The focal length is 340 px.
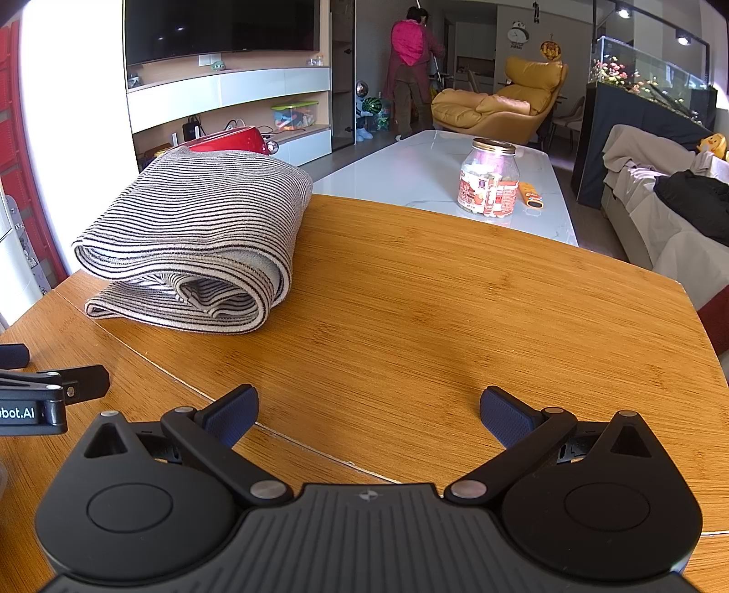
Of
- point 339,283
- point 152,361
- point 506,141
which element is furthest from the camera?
point 506,141

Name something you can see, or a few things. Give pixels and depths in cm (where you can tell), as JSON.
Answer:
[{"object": "glass jar", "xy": [490, 181]}, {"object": "white table", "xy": [410, 178], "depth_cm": 79.6}]

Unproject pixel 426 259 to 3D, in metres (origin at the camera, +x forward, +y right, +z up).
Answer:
(0.257, 0.044, 0.039)

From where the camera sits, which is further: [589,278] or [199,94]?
[199,94]

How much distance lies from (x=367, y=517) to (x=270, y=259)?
0.514ft

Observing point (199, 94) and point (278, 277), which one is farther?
point (199, 94)

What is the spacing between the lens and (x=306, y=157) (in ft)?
7.632

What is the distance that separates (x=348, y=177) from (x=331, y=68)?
2104 mm

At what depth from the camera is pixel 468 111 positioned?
179.4 centimetres

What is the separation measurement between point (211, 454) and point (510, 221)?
658 millimetres

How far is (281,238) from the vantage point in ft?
0.639

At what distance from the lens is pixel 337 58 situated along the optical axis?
2.226 m

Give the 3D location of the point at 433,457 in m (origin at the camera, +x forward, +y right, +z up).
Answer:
(0.134, 0.027, -0.062)

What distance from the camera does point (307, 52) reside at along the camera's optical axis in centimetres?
199.5

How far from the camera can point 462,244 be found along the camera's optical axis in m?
0.278

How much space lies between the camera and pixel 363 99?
9.222 ft

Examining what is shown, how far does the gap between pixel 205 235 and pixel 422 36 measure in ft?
9.761

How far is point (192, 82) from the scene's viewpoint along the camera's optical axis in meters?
1.249
